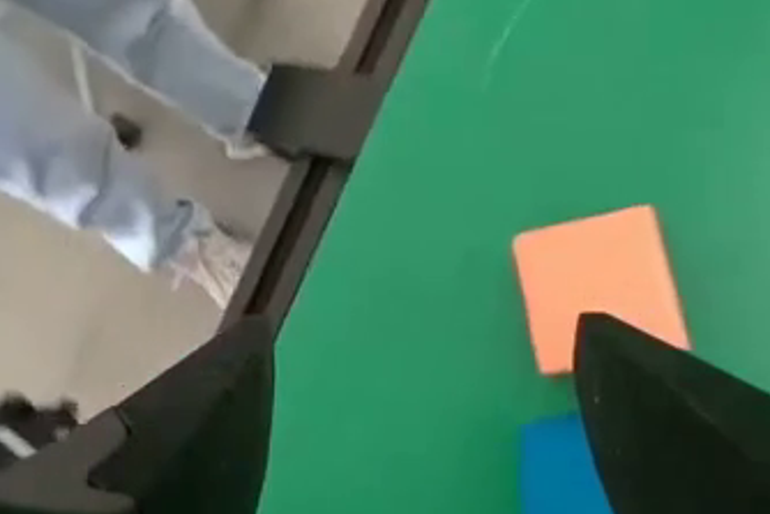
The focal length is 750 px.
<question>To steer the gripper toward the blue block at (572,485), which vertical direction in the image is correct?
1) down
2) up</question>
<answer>1)</answer>
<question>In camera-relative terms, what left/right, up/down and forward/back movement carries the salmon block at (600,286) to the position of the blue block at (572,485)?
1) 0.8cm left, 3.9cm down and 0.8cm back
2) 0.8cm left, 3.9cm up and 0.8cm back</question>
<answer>1)</answer>
